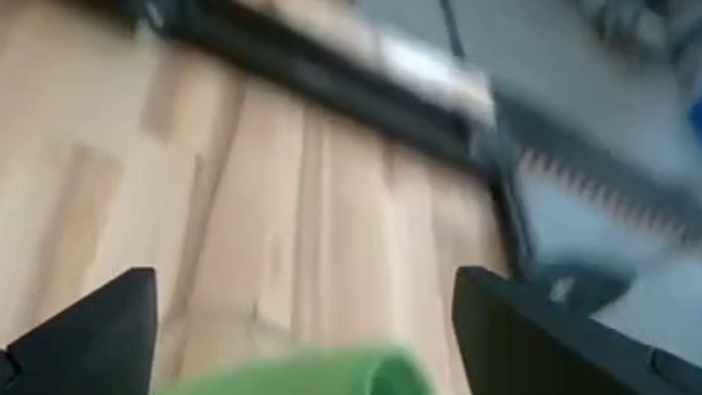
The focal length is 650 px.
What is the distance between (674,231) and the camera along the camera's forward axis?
288.3cm

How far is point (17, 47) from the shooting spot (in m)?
0.373

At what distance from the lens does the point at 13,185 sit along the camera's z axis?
1.027 ft

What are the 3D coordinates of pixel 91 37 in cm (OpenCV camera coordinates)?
(-17.6, -10.9, 41.8)

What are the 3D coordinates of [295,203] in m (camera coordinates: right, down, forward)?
(-0.037, 0.004, 0.429)

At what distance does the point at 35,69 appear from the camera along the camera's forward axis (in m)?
0.370

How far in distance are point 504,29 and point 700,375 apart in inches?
135.12

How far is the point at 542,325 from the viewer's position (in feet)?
0.288

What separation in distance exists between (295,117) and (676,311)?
2.352 meters

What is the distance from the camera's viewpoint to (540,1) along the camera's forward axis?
3950 millimetres

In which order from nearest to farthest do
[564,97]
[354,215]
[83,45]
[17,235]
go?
[17,235] < [83,45] < [354,215] < [564,97]

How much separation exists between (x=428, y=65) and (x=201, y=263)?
380 mm

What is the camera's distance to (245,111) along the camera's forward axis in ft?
1.512

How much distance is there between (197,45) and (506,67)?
2.722m

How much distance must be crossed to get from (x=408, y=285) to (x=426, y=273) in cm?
2.3

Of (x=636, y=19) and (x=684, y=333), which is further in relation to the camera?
(x=636, y=19)

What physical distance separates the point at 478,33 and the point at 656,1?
154.3 cm

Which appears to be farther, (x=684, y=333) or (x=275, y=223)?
(x=684, y=333)

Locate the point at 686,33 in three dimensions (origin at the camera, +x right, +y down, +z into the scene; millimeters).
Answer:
(1849, -922, 3903)

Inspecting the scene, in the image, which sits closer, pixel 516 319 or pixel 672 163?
pixel 516 319

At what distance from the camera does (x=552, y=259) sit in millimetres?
502

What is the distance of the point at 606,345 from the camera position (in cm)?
8.2

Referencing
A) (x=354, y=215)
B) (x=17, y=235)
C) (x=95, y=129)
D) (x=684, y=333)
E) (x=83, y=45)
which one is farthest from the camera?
(x=684, y=333)
